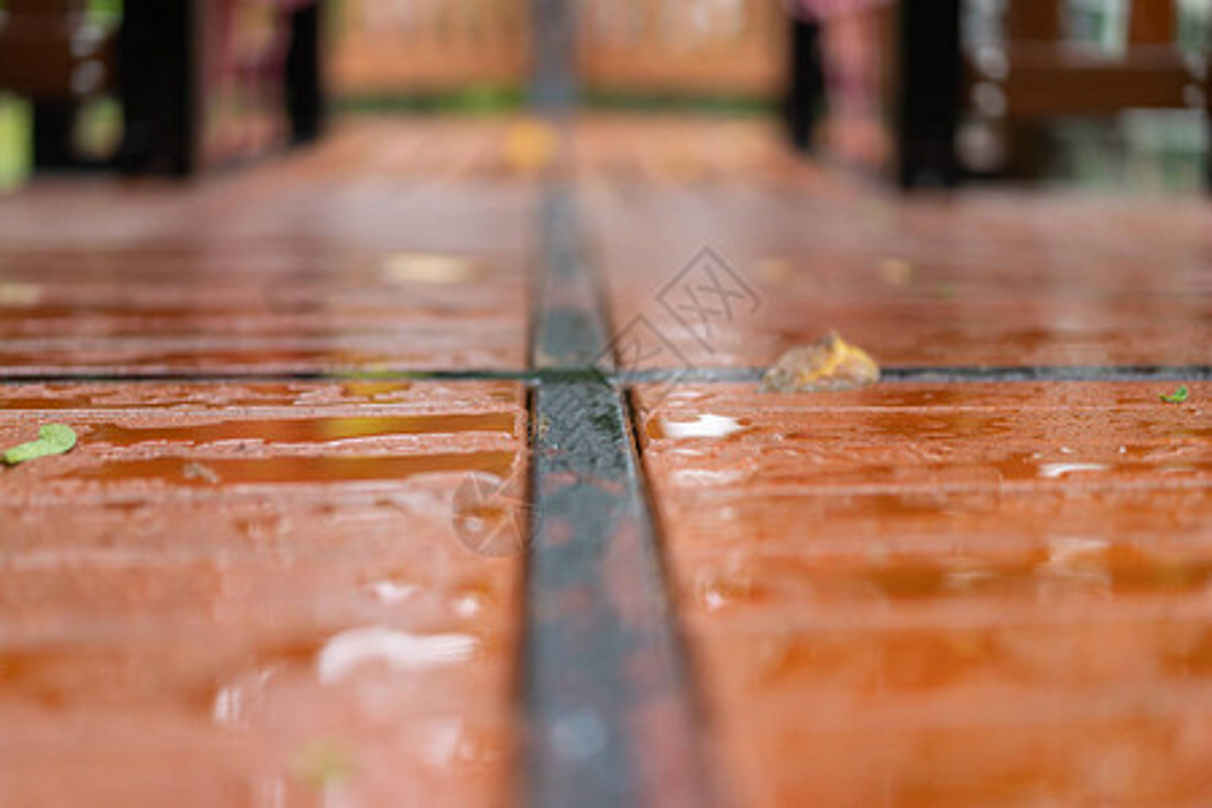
Input: Is the small leaf fragment near (822, 367) less than 300 mm away from where the picture was taken? (yes/no)
Output: no
Input: camera to pixel (973, 642) distance pls
Measure in millimetres.
Output: 399 mm
Input: Estimate the camera's range to pixel (620, 685). Measure in millimetres.
Output: 385 mm
